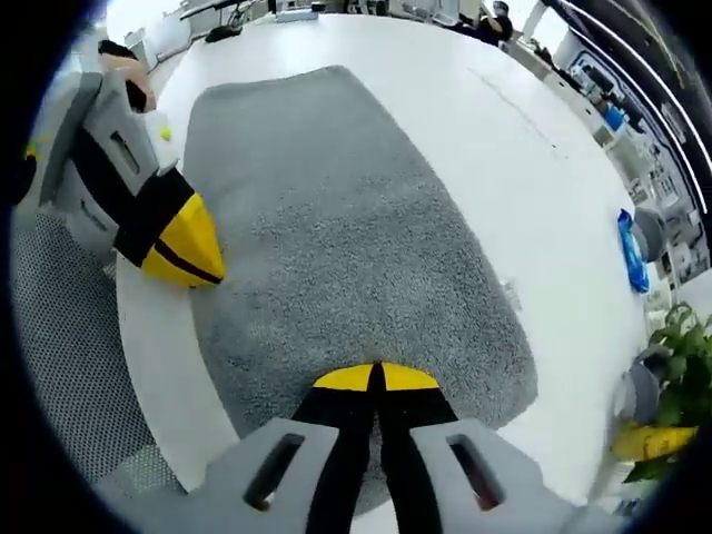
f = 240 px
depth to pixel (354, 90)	7.9 inches
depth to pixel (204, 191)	5.3 inches
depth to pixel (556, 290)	6.6 inches
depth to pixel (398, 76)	9.6 inches
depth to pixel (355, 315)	4.6 inches
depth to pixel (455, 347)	4.6 inches
